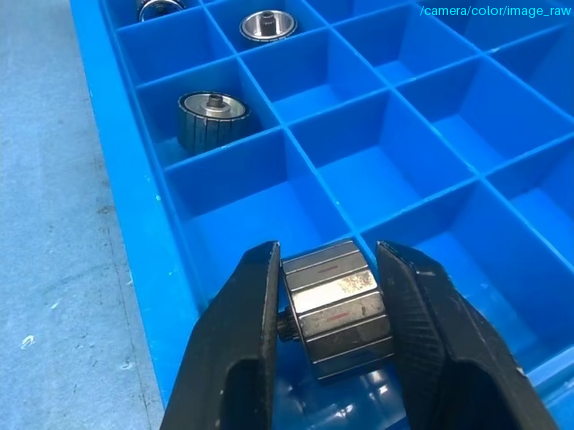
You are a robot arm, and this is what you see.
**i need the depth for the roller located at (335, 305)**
85 mm

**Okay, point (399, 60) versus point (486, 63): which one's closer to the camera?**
point (486, 63)

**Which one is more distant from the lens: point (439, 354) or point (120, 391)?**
point (120, 391)

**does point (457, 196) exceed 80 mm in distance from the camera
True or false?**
true

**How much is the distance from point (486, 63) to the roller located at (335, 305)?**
136 mm

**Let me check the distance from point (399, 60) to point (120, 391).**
207 mm

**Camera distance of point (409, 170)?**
154 mm

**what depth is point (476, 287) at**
133 mm

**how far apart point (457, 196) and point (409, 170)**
35 mm

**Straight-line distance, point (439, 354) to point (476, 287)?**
85 mm

